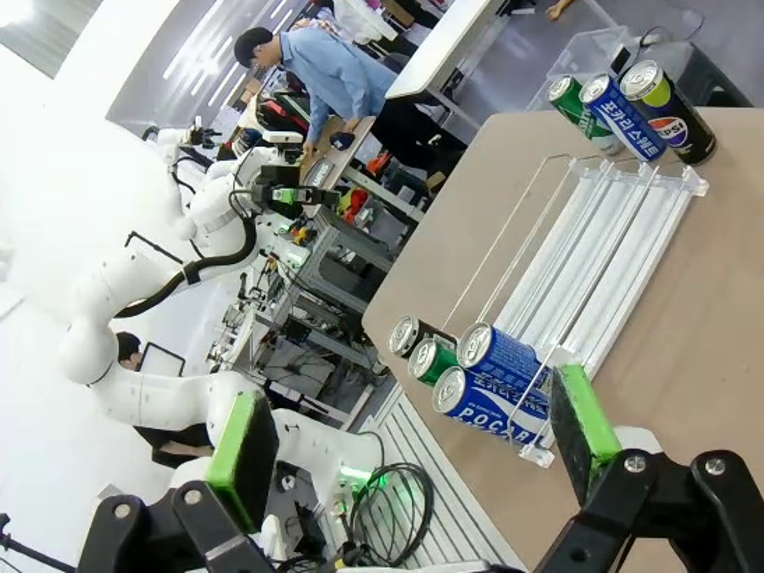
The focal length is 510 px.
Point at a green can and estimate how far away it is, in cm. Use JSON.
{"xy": [433, 357], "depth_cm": 56.8}
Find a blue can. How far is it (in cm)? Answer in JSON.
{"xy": [604, 98], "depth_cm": 58.5}
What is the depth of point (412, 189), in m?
3.499
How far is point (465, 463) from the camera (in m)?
0.638
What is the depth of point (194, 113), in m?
3.783
